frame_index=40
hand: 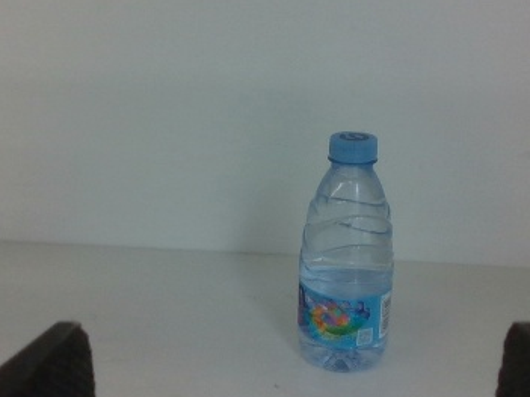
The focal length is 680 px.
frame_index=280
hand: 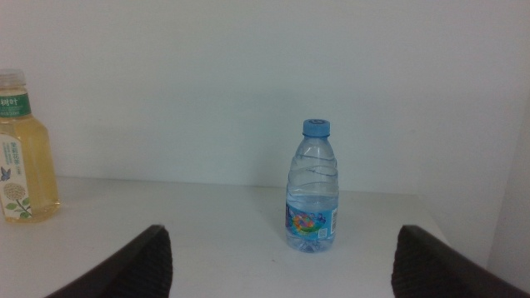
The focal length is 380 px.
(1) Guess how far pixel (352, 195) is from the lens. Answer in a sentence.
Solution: Along the camera's viewing axis, pixel (352, 195) is 654 millimeters out.
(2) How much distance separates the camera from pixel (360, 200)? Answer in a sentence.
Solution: In camera coordinates, pixel (360, 200) has a depth of 637 millimeters.
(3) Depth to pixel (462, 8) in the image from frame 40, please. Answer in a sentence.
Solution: The distance between the lens and pixel (462, 8) in the image from frame 40 is 587 millimeters.
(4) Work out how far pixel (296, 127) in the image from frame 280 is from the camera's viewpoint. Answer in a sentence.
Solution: The range from the camera to pixel (296, 127) in the image from frame 280 is 641 millimeters.
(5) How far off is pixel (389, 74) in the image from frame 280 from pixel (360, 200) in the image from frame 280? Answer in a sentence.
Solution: The real-world distance between pixel (360, 200) in the image from frame 280 and pixel (389, 74) in the image from frame 280 is approximately 211 millimeters.
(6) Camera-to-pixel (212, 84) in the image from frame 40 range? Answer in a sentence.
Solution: Measured from the camera, pixel (212, 84) in the image from frame 40 is 629 millimeters away.
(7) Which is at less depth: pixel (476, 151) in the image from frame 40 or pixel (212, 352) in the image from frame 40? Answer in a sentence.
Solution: Between pixel (476, 151) in the image from frame 40 and pixel (212, 352) in the image from frame 40, the one that comes first in depth is pixel (212, 352) in the image from frame 40.
